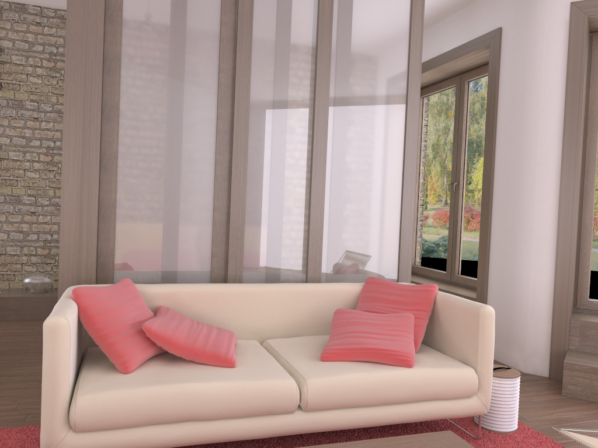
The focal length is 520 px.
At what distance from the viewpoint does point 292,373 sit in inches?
102

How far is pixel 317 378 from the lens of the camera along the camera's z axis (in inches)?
96.5

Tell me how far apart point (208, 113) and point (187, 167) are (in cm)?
38

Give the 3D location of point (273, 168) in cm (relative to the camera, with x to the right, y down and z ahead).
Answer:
(-17, -37, 346)

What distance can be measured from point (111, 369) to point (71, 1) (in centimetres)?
207

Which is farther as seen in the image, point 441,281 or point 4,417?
point 441,281

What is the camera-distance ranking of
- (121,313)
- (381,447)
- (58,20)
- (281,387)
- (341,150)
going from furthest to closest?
(58,20) → (341,150) → (121,313) → (281,387) → (381,447)

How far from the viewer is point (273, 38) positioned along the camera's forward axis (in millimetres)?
3424

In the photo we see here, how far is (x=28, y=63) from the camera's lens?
5.44m

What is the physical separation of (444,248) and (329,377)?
364 cm

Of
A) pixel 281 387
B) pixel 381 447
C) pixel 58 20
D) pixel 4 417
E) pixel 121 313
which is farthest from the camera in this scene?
pixel 58 20

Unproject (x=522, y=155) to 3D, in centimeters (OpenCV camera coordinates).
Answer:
(182, -56, 422)

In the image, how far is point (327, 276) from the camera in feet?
11.7

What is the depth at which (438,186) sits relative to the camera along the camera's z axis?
5914mm

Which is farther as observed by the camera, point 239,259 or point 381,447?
point 239,259

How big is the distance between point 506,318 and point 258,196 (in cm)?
240

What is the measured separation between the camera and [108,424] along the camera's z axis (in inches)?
84.1

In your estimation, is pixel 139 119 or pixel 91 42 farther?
pixel 139 119

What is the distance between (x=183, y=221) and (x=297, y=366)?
126 cm

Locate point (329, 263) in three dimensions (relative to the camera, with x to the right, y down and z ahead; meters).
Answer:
(0.21, 0.27, 3.57)

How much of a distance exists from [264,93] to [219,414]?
2052 millimetres

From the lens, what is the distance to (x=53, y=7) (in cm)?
547

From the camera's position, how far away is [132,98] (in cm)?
320
